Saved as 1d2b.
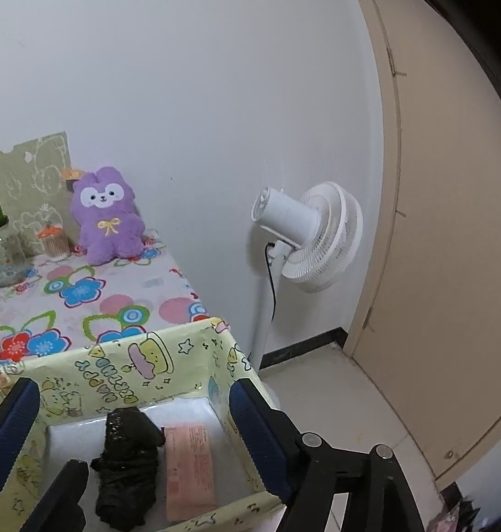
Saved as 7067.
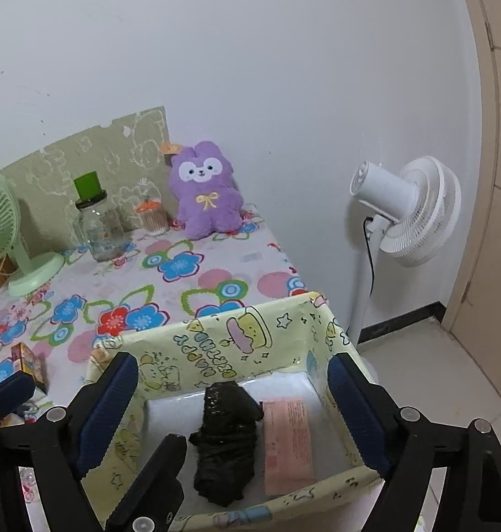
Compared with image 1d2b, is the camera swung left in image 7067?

yes

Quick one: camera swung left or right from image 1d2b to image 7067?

left

